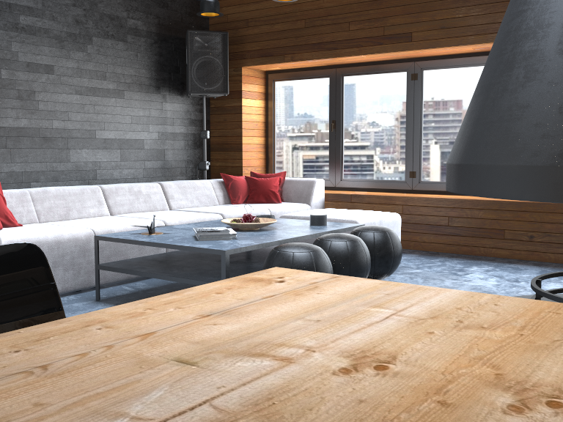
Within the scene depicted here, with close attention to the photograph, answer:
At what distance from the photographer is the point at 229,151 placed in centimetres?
777

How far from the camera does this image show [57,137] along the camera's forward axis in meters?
6.20

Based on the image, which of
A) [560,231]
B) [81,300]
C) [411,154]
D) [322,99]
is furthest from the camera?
[322,99]

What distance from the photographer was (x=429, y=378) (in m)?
0.71

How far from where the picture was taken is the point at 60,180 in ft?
20.5

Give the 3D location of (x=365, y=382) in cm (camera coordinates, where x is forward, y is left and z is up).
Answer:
(70, -9, -19)

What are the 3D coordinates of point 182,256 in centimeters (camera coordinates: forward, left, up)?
(457, 70, -32)

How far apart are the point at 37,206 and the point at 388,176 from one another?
3.71 metres

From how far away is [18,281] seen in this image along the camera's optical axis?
1041 mm

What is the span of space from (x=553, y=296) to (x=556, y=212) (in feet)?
13.5

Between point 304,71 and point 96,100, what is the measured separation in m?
2.43

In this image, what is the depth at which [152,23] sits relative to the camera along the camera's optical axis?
23.2ft

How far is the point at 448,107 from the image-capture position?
21.8 ft

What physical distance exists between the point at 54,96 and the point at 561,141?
17.9 feet

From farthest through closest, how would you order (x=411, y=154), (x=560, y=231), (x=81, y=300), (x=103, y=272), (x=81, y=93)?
(x=411, y=154) → (x=81, y=93) → (x=560, y=231) → (x=103, y=272) → (x=81, y=300)

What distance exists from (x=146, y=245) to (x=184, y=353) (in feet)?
10.6

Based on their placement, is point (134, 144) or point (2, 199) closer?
point (2, 199)

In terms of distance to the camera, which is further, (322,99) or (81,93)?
(322,99)

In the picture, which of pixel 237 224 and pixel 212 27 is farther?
pixel 212 27

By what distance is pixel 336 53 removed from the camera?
681 centimetres

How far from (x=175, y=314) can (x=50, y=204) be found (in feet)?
14.4

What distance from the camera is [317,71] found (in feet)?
24.6

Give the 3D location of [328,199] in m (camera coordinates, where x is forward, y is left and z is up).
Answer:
(7.00, -0.50, 0.12)
